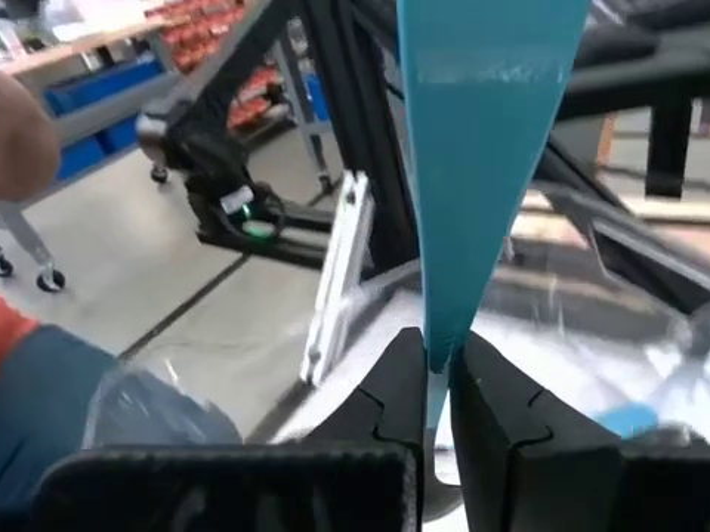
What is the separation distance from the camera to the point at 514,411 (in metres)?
0.066

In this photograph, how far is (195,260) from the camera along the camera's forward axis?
225.6 centimetres

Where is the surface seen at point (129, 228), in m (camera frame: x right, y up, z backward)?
(-1.256, 0.211, -2.765)

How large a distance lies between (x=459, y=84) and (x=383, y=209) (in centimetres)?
29.2

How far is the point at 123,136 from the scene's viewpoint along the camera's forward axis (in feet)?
8.024

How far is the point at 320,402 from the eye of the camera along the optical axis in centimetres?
32.4

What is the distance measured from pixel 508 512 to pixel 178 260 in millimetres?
2389

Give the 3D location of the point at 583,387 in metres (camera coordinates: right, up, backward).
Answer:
(0.135, -0.072, -0.271)

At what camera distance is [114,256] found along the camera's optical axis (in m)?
2.499

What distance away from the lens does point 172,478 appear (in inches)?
1.36

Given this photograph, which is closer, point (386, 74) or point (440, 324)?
point (440, 324)

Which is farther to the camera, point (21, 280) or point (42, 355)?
point (21, 280)

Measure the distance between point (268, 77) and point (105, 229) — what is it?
144.1 cm

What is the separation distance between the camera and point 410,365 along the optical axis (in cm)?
8.3

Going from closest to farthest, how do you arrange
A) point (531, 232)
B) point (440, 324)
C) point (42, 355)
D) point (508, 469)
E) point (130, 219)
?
point (508, 469) → point (440, 324) → point (531, 232) → point (42, 355) → point (130, 219)

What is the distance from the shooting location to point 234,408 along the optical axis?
0.339m

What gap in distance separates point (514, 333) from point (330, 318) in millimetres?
129
